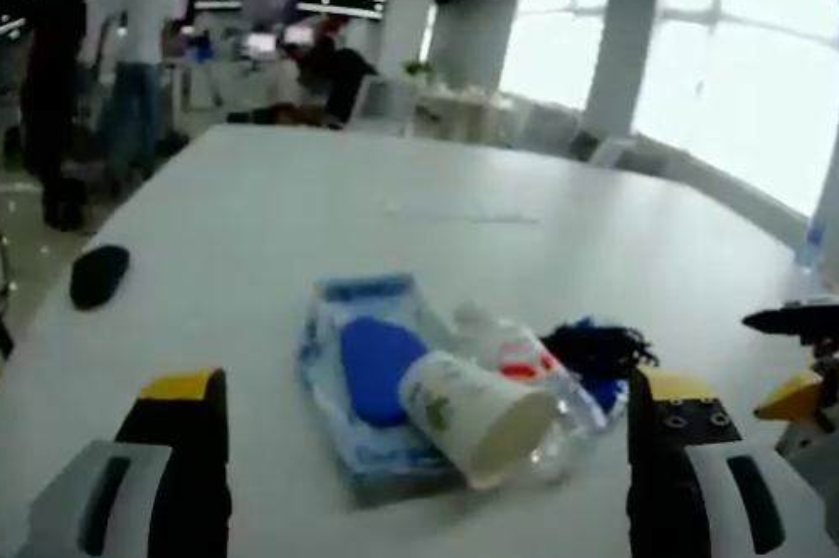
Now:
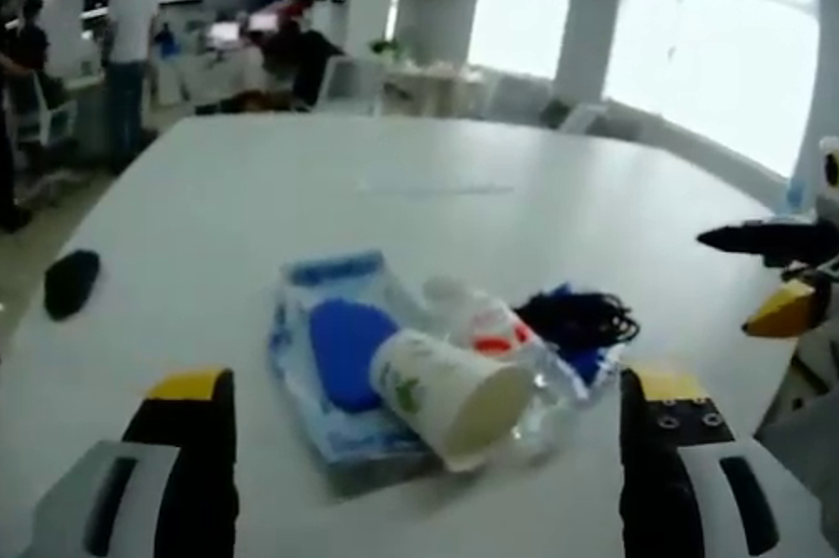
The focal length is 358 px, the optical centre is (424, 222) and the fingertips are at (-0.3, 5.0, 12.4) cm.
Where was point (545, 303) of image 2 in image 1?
[569, 334]
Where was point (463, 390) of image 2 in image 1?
[492, 412]
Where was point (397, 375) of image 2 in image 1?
[428, 394]
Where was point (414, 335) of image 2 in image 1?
[444, 357]
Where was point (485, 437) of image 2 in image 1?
[507, 458]
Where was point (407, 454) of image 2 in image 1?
[430, 470]
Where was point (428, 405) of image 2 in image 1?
[456, 424]
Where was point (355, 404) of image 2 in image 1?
[381, 419]
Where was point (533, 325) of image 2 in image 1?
[558, 355]
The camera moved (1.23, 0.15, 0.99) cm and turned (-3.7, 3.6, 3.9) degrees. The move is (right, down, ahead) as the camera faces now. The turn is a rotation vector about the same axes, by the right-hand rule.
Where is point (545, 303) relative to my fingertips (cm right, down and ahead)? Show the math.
In image 1: (569, 334)
Lens distortion: too large to triangulate
Estimated depth ~ 33.4 cm
Right of the camera ~ 12.0 cm
Down from the camera ~ 8.0 cm
Offset = (right, down, depth) - fingertips = (12.0, 8.0, 33.4) - (-0.3, 5.0, 12.4) = (12.3, 3.0, 21.0) cm
Between the fingers? no
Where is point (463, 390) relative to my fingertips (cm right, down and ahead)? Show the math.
In image 1: (492, 412)
Lens distortion: too large to triangulate
Estimated depth ~ 16.2 cm
Right of the camera ~ 1.9 cm
Down from the camera ~ 8.3 cm
Offset = (right, down, depth) - fingertips = (1.9, 8.3, 16.2) - (-0.3, 5.0, 12.4) = (2.2, 3.3, 3.8) cm
Between the fingers? no
